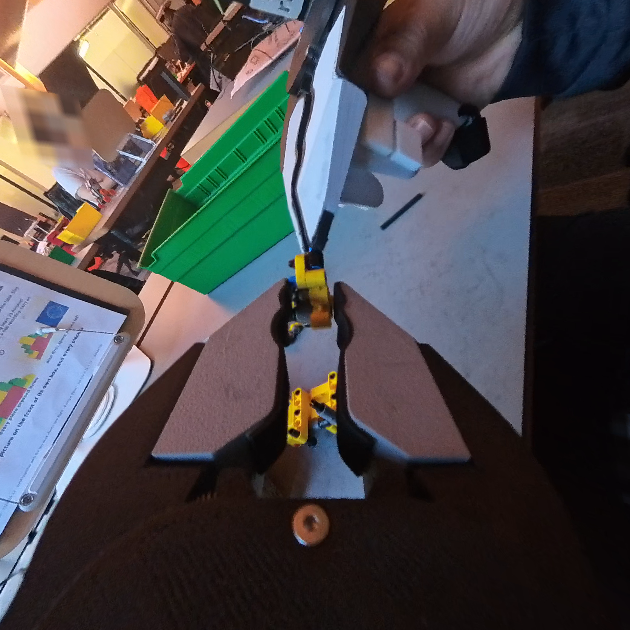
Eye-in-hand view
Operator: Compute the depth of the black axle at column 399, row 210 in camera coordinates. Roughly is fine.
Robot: 0.29 m
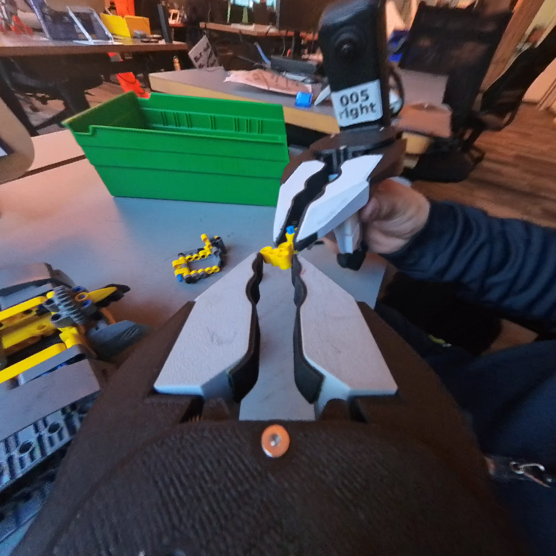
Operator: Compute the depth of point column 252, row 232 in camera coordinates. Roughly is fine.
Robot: 0.34 m
